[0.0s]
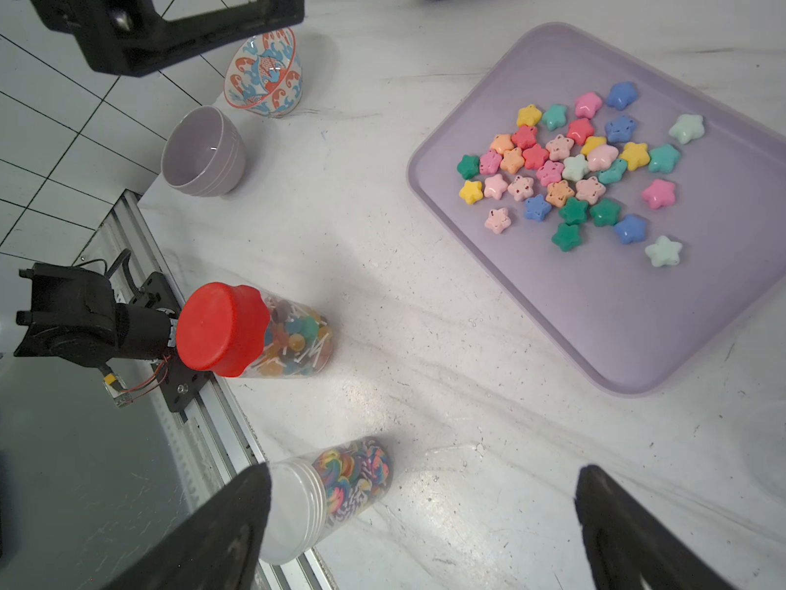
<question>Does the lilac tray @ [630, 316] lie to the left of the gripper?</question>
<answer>Nope.</answer>
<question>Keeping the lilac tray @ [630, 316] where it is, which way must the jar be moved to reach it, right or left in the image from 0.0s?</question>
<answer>Right.</answer>
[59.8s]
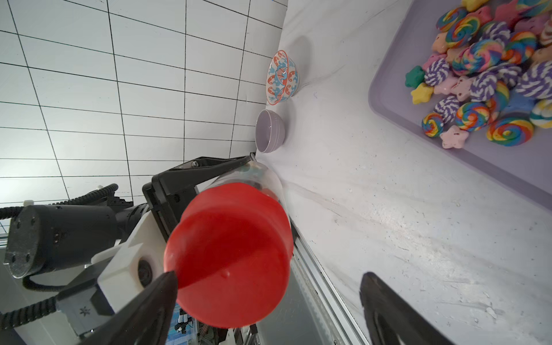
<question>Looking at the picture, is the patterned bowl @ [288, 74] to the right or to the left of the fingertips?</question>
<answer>Right.</answer>
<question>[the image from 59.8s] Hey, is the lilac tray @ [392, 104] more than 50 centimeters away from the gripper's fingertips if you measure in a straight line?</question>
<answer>Nope.</answer>
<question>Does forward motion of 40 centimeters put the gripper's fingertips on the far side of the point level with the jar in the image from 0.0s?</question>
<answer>Yep.</answer>
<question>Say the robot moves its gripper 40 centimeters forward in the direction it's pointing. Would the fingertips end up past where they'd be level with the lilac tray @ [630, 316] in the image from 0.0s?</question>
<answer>Yep.</answer>
